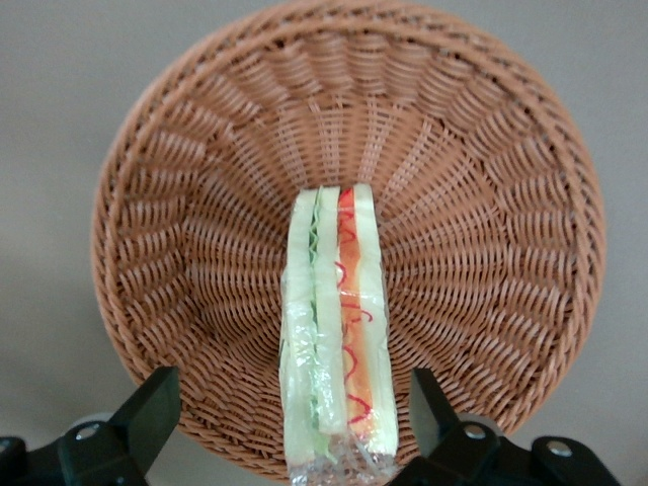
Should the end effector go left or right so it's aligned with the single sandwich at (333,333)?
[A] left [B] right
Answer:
[B]
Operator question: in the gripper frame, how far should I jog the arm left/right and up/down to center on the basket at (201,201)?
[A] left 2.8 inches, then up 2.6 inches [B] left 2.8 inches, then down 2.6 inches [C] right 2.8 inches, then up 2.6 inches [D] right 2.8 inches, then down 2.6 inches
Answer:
[A]
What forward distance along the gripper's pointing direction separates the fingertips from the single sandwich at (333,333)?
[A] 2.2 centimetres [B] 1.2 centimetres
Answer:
[A]
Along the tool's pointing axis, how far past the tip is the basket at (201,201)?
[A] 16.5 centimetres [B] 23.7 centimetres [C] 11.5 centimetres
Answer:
[C]
